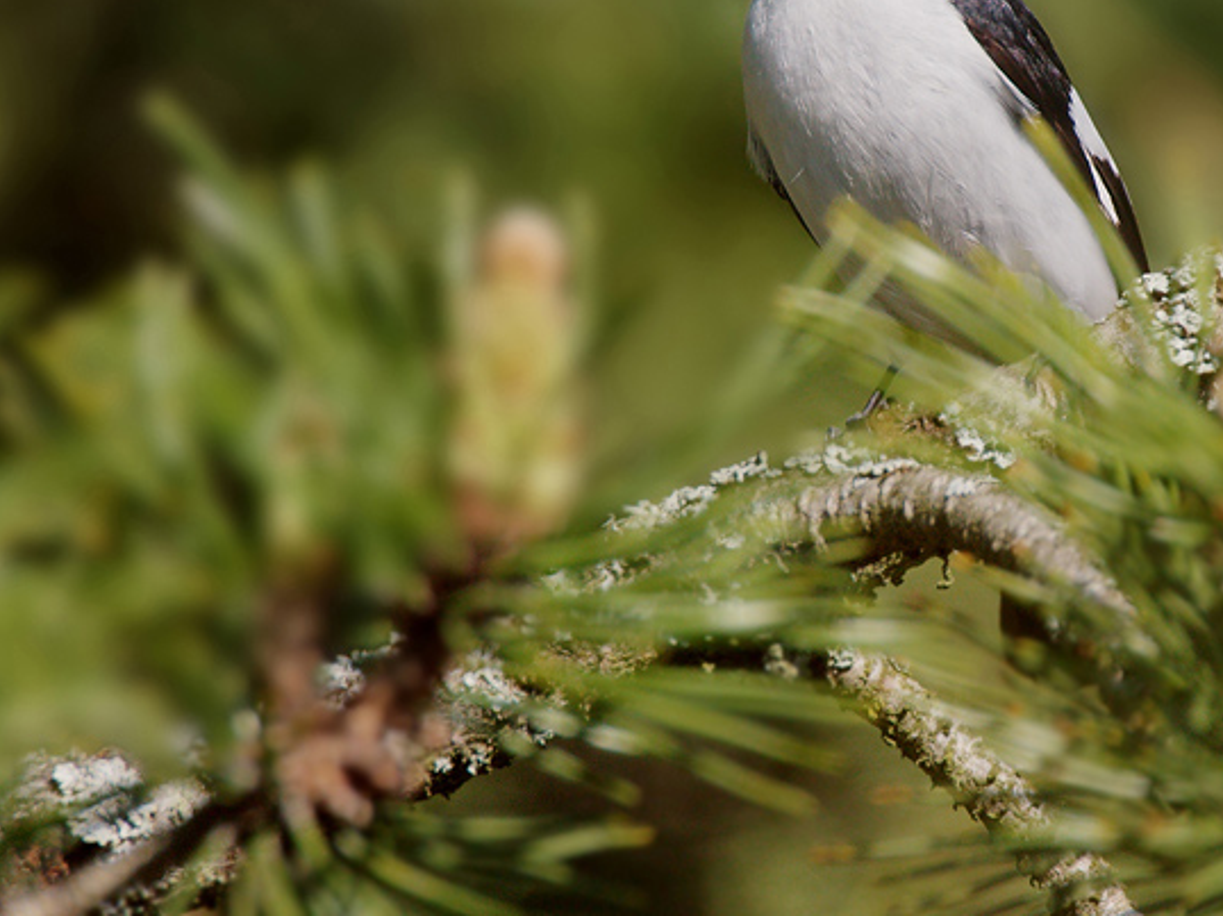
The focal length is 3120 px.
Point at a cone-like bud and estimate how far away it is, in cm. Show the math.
Location: (517, 385)
Endpoints: (508, 544), (526, 207)
Apparent size = sqrt((526 - 508)^2 + (544 - 207)^2) = 337 px
True size ≈ 3.2 cm
Distance = focal length * true size / apparent size = 3120 * 3.2 / 337 = 29.6 cm
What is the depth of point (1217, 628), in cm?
31.9
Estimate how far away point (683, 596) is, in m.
0.308
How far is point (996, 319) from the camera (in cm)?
31.8
